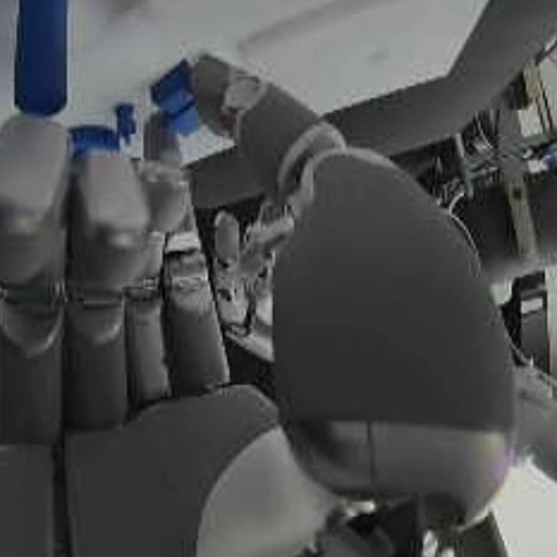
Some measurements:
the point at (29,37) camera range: 6 cm
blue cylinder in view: YES
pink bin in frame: NO
